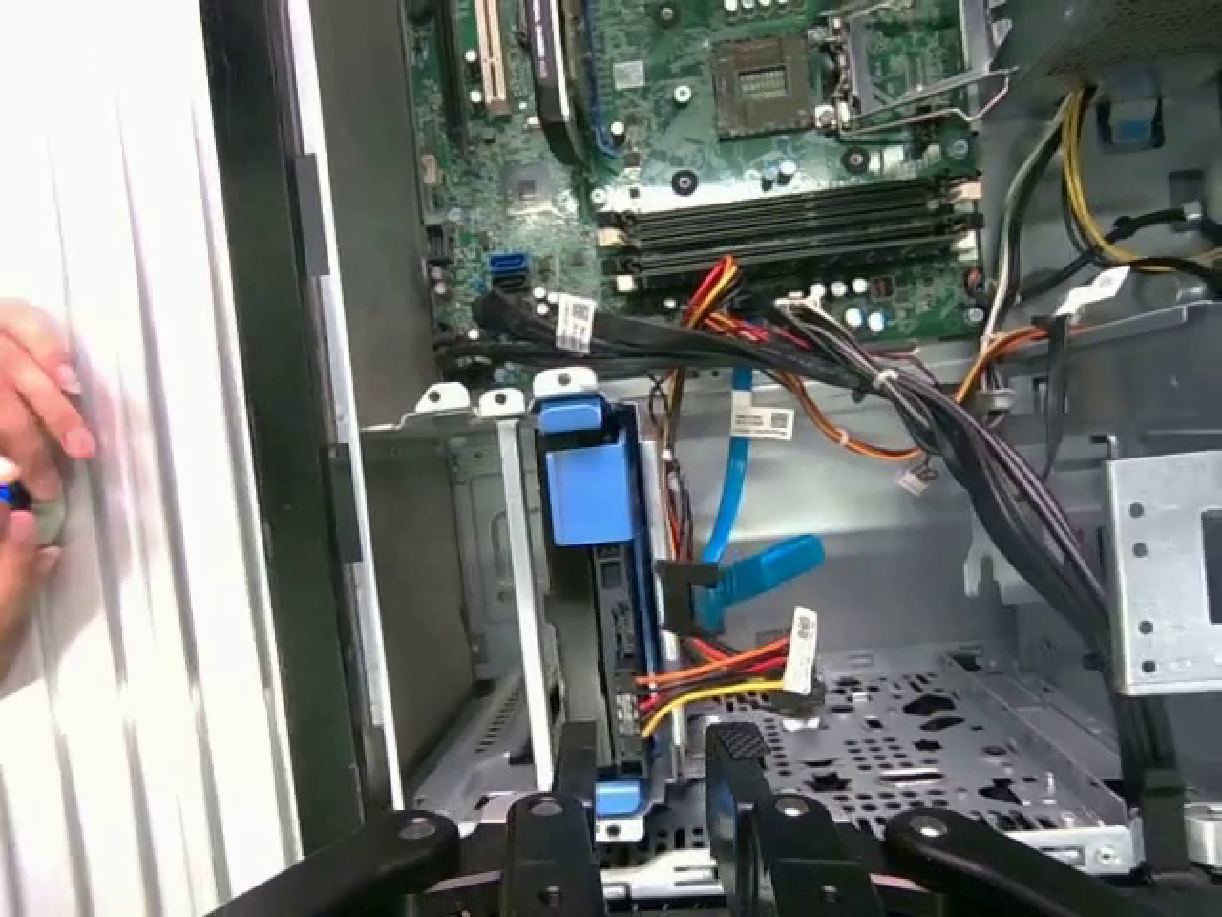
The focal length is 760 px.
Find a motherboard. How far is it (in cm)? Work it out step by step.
Pixel: (613, 144)
Opposite edges: (419, 170), (976, 170)
Span in the image = 976 - 419 = 557 px
True span ≈ 24.5 cm
Distance = focal length · true span / span in the image = 760 · 24.5 / 557 = 33.4 cm
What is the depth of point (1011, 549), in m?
0.227
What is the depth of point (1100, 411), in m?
0.247
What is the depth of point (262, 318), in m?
0.194
